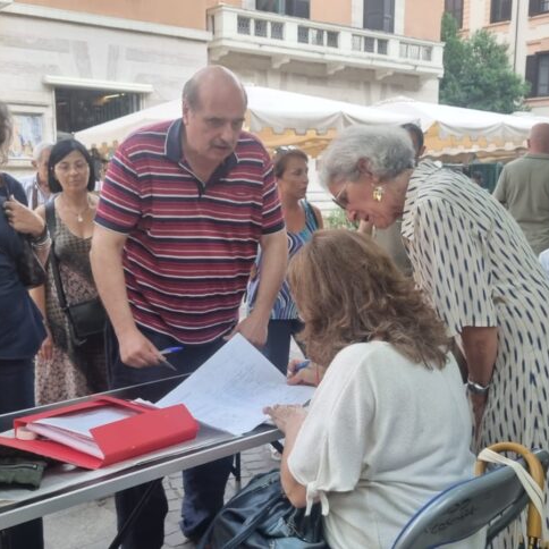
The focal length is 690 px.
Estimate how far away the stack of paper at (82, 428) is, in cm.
156.4
